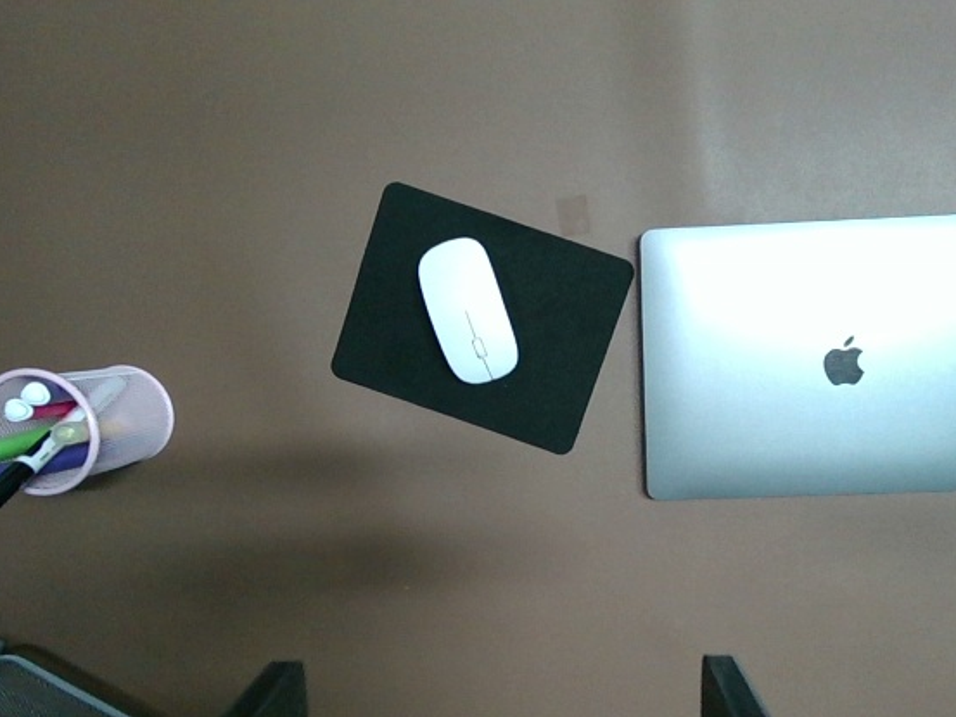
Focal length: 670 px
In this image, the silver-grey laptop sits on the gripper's right.
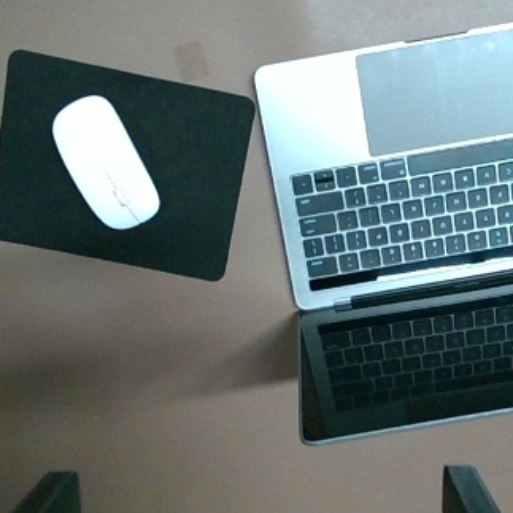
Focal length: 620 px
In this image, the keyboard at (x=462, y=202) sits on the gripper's right.
